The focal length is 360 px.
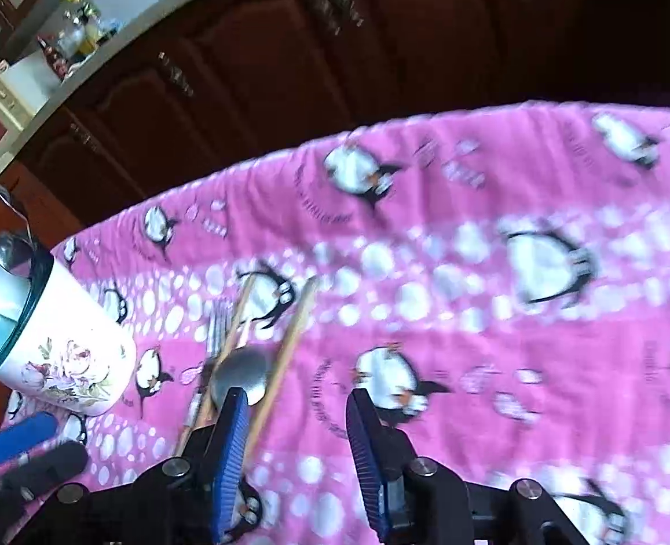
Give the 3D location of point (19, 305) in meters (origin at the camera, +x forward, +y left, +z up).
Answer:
(0.231, 0.285, -0.022)

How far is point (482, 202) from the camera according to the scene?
203 millimetres

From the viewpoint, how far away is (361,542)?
132 millimetres

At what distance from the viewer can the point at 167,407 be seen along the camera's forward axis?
0.730 ft

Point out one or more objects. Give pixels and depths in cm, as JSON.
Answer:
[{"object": "holder", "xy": [66, 356], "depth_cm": 20.3}, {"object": "spoon bowl", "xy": [241, 370], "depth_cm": 21.6}]

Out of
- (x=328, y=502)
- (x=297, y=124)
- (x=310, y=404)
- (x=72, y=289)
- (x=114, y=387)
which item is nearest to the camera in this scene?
(x=328, y=502)

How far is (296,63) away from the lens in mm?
734

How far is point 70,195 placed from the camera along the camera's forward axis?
105.1cm

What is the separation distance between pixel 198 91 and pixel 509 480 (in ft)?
3.157

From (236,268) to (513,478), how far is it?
0.769 feet

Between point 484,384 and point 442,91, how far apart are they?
79.3cm

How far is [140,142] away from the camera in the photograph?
0.906 meters

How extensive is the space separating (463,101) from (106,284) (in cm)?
83.6

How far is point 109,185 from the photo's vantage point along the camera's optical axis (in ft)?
3.381

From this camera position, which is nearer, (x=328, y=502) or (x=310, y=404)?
(x=328, y=502)

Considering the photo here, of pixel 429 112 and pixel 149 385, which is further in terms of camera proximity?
pixel 429 112

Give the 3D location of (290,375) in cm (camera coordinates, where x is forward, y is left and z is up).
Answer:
(20.7, 2.6, -6.2)

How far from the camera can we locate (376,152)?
0.229 meters
